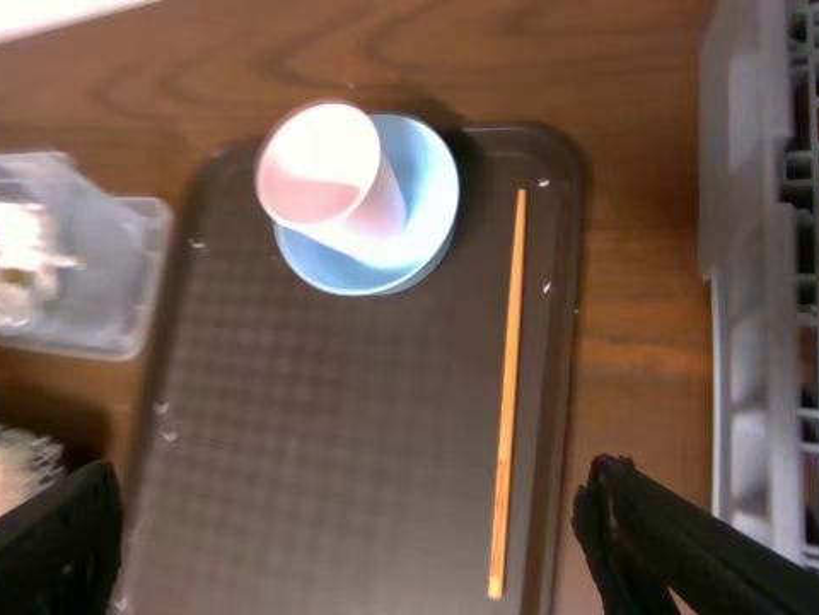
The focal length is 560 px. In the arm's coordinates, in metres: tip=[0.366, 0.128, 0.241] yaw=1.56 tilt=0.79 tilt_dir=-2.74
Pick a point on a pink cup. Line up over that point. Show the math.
Pink cup: pixel (330, 193)
Where the gripper would land: (508, 478)
Error right in the picture ≈ -0.076 m
Error up in the picture ≈ 0.154 m
Picture right, in the arm's axes = (cos(yaw), sin(yaw)) = (cos(1.56), sin(1.56)) = (0.011, 1.000)
Picture up, in the arm's axes = (-sin(yaw), cos(yaw)) = (-1.000, 0.011)
Move = error right × picture right + error up × picture up = -0.076 × (0.011, 1.000) + 0.154 × (-1.000, 0.011) = (-0.155, -0.074) m
New position = tip + move = (0.366, 0.128) + (-0.155, -0.074) = (0.211, 0.054) m
Length of the move = √((-0.155)² + (-0.074)²) = 0.172 m
Lined up before the move (within 0.02 m)? 0.172 ≥ 0.02, so no
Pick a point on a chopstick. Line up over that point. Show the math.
Chopstick: pixel (495, 581)
Where the gripper would land: (508, 478)
Error right in the picture ≈ -0.010 m
Error up in the picture ≈ -0.055 m
Picture right, in the arm's axes = (cos(yaw), sin(yaw)) = (cos(1.56), sin(1.56)) = (0.011, 1.000)
Picture up, in the arm's axes = (-sin(yaw), cos(yaw)) = (-1.000, 0.011)
Move = error right × picture right + error up × picture up = -0.010 × (0.011, 1.000) + (-0.055) × (-1.000, 0.011) = (0.055, -0.011) m
New position = tip + move = (0.366, 0.128) + (0.055, -0.011) = (0.421, 0.117) m
Length of the move = √(0.055² + (-0.011)²) = 0.056 m
Lined up before the move (within 0.02 m)? 0.056 ≥ 0.02, so no
